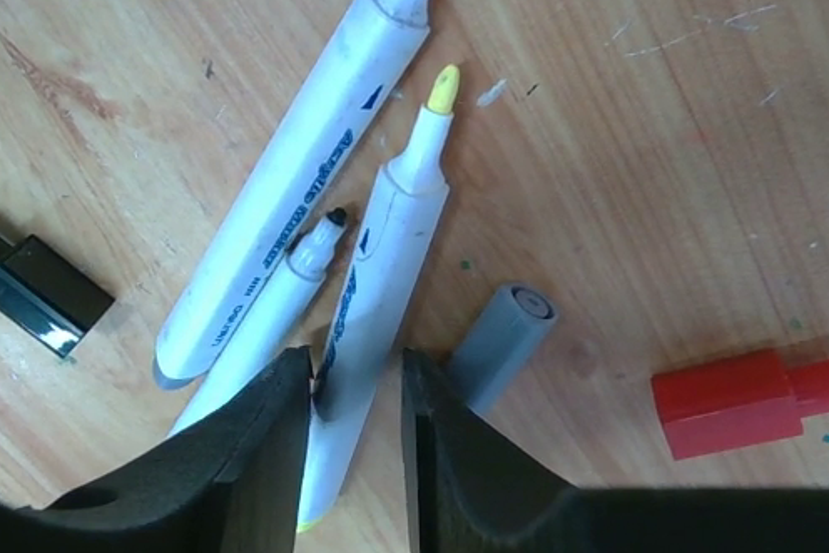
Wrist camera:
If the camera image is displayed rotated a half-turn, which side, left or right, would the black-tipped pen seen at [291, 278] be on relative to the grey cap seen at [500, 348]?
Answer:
right
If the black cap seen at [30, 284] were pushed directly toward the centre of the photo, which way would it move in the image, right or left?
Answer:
right
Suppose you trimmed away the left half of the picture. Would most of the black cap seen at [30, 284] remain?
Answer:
no
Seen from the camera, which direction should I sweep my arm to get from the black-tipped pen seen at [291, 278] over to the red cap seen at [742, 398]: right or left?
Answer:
right
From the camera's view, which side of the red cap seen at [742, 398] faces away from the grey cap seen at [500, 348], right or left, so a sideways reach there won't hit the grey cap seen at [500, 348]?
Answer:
right
